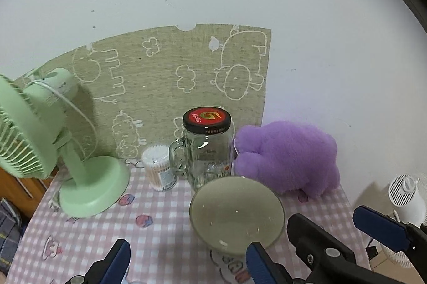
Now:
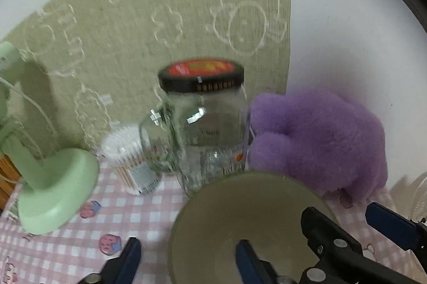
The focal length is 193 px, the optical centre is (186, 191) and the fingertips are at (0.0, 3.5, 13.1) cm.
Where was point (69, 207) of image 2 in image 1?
[110, 198]
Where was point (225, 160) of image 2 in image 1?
[218, 169]
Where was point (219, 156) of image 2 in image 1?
[215, 167]
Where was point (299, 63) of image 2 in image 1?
[272, 103]
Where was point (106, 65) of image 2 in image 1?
[141, 99]
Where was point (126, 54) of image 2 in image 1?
[156, 94]
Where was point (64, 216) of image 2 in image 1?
[106, 203]
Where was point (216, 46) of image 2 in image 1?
[216, 94]
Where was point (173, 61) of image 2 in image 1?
[188, 105]
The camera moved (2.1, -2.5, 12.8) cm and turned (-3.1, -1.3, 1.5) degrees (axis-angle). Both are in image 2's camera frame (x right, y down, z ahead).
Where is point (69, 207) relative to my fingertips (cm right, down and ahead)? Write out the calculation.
In image 1: (110, 198)
Lens distortion: too large to triangulate
Depth by eye ≈ 22.8 cm
Right of the camera ≈ -16.0 cm
Down from the camera ≈ 2.2 cm
Offset = (right, down, depth) - fingertips = (-16.0, 2.2, 22.8) - (0.0, 3.5, 13.1) = (-16.0, -1.3, 9.7) cm
Between the fingers? no
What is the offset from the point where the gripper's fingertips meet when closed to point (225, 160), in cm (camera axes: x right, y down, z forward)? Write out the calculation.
In image 1: (218, 169)
Lens distortion: small
With the camera's turn undone = (218, 169) rotated by (3.1, 1.3, -1.5) degrees = (222, 157)
Shift in x = 222 - 225 = -3 px, too small to triangulate
Depth by eye ≈ 17.7 cm
Right of the camera = (x - centre x) · depth / focal length = (225 - 186) · 17.7 / 193 = 3.6 cm
Down from the camera = (y - centre y) · depth / focal length = (160 - 191) · 17.7 / 193 = -2.8 cm
Offset = (right, down, depth) - fingertips = (3.6, -2.8, 17.7) - (0.0, 3.5, 13.1) = (3.6, -6.3, 4.6) cm
Between the fingers? no
